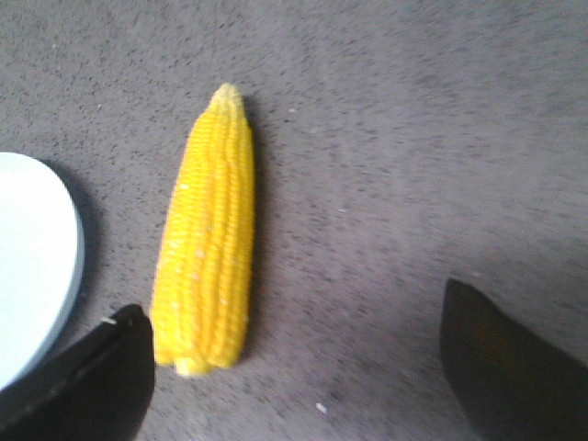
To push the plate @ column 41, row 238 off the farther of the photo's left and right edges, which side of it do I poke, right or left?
left
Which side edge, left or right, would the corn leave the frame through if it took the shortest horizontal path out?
left
